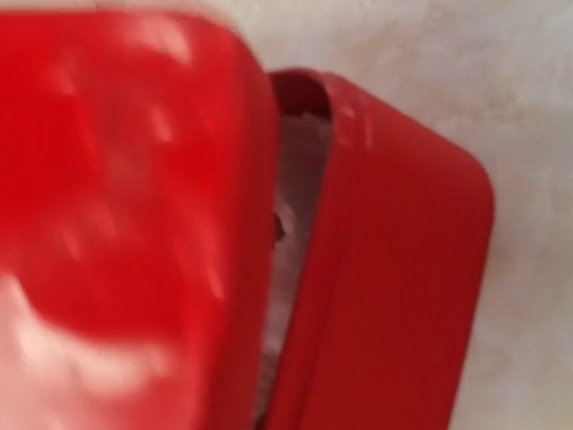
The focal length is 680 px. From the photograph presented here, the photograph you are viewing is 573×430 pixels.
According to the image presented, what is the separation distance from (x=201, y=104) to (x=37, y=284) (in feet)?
0.149

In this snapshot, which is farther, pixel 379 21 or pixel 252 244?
pixel 379 21

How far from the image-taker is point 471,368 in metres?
0.168

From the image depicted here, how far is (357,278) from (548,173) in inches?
2.44

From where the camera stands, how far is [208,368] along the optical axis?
0.372 feet

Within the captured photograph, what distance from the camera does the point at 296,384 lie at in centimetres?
13.1

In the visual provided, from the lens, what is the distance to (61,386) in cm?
11.8

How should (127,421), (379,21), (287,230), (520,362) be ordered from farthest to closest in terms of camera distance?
1. (379,21)
2. (287,230)
3. (520,362)
4. (127,421)

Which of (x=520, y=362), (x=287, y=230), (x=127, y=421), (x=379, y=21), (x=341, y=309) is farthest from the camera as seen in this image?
(x=379, y=21)

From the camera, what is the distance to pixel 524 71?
0.178 m

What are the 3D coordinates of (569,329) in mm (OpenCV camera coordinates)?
(66, 27, 152)

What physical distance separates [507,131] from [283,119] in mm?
62

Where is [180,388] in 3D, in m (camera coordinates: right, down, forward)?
(-0.018, 0.029, 0.113)

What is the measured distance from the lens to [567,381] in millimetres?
149

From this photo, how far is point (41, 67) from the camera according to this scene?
12.6 cm

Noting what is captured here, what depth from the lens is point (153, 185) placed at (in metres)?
0.118

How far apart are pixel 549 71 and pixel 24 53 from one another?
13.0cm

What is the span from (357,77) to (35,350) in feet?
0.474

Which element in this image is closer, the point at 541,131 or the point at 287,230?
the point at 541,131

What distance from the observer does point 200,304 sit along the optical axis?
0.115 meters

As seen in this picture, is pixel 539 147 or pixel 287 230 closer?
pixel 539 147

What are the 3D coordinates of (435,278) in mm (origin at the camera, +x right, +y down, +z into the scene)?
(35, 15, 157)

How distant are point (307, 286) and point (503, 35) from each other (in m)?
0.102
